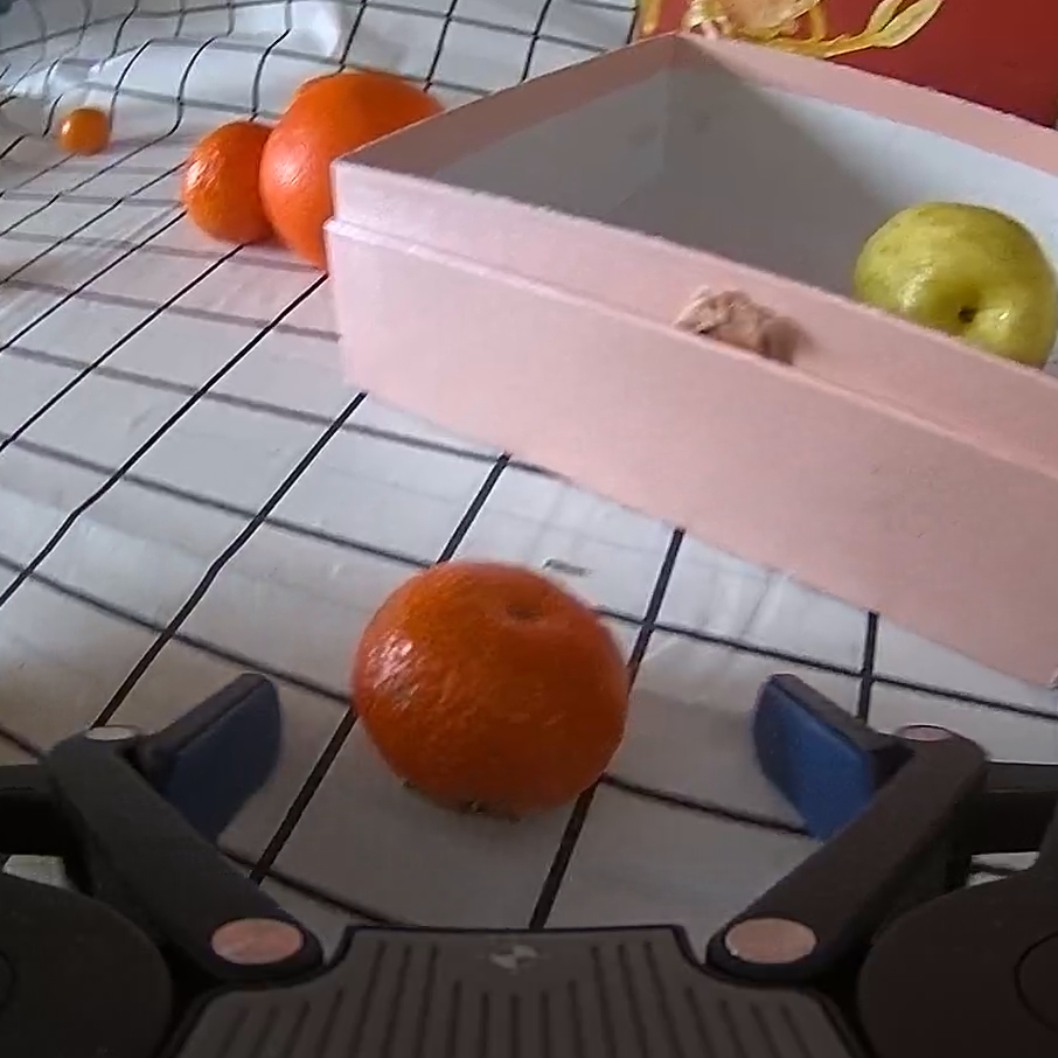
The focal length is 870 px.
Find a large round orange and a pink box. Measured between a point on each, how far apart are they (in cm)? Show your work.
Large round orange: at (488, 686), depth ≈ 12.8 cm
Pink box: at (520, 249), depth ≈ 18.7 cm
Gap in the image plane ≈ 8.2 cm
Depth gap = 18.7 − 12.8 = 5.9 cm
Total distance = √(gap in the image plane² + depth gap²) = √(8.2² + 5.9²) = 10.1 cm
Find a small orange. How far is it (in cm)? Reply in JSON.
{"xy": [222, 201], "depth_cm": 29.7}
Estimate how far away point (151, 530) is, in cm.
20.2
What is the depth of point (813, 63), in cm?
29.7
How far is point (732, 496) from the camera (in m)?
0.190
